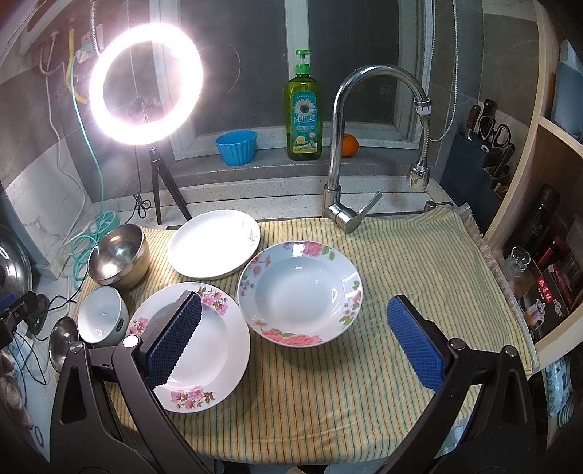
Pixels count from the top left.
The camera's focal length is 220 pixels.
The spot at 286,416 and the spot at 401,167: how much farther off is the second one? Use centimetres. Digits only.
35.5
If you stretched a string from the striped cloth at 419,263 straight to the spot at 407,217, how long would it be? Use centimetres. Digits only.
13.4
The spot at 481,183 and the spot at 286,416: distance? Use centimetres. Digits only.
61.3
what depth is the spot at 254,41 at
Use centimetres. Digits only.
43.7
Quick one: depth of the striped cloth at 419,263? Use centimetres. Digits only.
36.3
